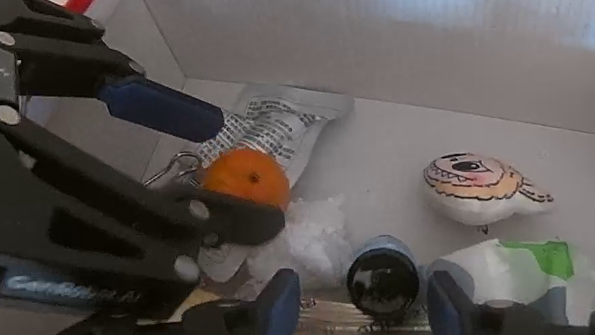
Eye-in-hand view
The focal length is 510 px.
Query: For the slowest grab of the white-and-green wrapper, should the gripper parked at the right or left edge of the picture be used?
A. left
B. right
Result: A. left
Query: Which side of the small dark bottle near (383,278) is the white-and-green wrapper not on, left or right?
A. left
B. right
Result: A. left
